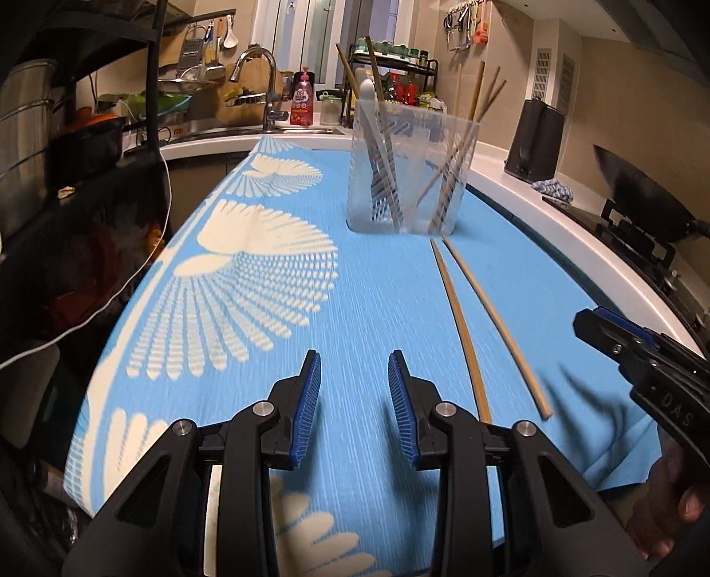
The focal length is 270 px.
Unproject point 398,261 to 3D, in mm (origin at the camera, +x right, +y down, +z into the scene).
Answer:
(43, -27, 273)

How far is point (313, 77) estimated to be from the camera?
971mm

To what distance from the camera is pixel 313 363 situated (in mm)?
111

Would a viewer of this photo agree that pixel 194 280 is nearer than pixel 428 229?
Yes

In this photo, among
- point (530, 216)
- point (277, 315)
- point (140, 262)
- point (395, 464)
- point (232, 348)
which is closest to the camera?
point (395, 464)

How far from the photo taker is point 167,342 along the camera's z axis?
14.8cm

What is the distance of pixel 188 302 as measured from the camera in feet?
0.59

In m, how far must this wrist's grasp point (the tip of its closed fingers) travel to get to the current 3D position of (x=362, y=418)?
0.04

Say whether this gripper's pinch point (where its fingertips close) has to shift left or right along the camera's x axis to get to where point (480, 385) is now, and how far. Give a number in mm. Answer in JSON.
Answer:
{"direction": "right", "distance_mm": 80}

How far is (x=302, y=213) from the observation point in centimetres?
33.8

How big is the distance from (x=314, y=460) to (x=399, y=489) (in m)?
0.04

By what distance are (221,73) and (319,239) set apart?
116.4 cm

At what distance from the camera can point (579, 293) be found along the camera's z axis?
0.27 m

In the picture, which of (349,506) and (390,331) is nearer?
(349,506)

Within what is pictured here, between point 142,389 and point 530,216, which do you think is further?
point 530,216

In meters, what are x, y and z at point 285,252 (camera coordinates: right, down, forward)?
(-0.069, -0.036, 0.261)

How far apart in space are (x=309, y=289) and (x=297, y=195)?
0.738ft

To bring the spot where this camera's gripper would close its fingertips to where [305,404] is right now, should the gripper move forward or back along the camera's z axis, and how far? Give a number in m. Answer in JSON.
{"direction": "back", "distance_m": 0.044}

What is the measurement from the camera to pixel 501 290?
0.25 metres

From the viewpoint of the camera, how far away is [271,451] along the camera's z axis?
0.06m

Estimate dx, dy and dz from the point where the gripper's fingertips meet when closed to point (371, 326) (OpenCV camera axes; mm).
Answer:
(12, -7, 66)

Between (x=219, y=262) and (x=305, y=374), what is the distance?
0.17m

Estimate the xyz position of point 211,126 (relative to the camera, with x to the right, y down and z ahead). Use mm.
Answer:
(-674, -756, 981)

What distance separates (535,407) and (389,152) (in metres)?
0.27

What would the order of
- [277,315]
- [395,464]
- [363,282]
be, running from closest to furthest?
[395,464] → [277,315] → [363,282]

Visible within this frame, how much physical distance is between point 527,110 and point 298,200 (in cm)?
64.5

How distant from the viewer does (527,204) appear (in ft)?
1.27
